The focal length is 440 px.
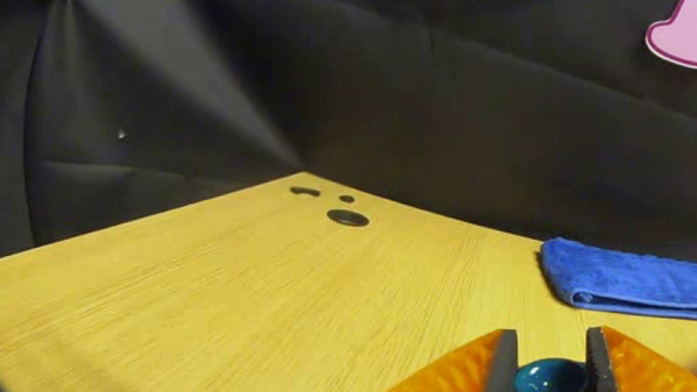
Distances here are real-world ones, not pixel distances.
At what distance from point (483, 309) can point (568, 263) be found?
174 millimetres

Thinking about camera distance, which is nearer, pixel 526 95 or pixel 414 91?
pixel 526 95

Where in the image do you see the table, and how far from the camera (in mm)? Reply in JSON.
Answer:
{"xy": [228, 300], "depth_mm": 341}

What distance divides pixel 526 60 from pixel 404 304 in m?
0.41

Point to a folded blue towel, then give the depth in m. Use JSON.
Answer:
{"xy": [648, 279], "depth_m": 0.448}

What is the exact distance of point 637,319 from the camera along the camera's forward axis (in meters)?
0.39

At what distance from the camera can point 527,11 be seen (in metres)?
0.52

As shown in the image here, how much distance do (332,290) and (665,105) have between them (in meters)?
0.53

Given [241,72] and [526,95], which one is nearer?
[526,95]

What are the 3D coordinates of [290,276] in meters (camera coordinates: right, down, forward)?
(-0.060, 0.084, 0.410)

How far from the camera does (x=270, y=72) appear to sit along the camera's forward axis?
0.69m

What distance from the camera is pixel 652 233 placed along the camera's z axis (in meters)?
0.57

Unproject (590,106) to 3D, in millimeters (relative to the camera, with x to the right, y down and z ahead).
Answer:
(335, -142, 539)

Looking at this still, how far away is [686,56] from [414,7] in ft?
1.34

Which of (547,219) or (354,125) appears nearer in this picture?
(547,219)

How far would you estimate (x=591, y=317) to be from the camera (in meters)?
0.40

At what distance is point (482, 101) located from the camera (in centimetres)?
59.7

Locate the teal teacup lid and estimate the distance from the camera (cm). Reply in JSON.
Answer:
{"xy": [553, 385], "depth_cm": 10.8}

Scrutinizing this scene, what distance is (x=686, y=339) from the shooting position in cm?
34.3

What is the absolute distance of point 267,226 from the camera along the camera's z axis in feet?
1.71
